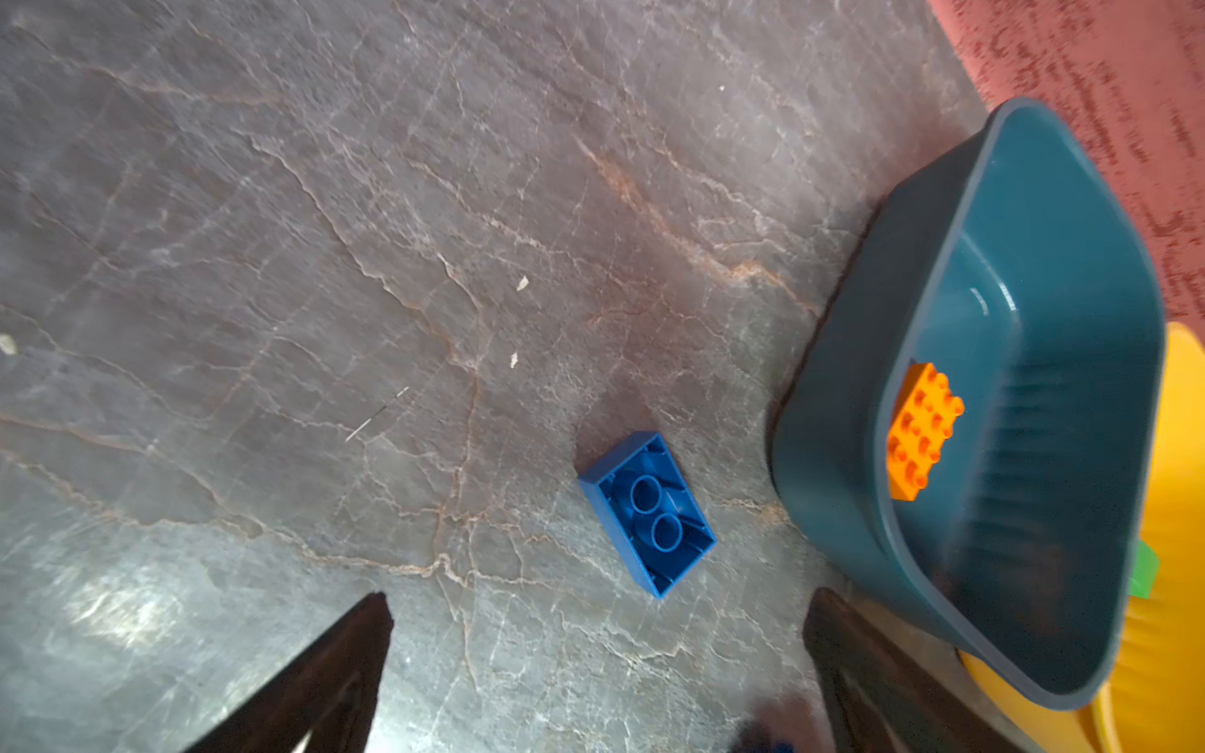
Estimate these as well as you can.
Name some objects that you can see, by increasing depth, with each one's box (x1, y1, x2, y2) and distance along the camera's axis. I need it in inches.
- blue toy brick: [579, 432, 717, 599], 6.4 in
- orange toy brick: [887, 363, 965, 501], 8.5 in
- teal plastic bin: [772, 99, 1165, 709], 10.7 in

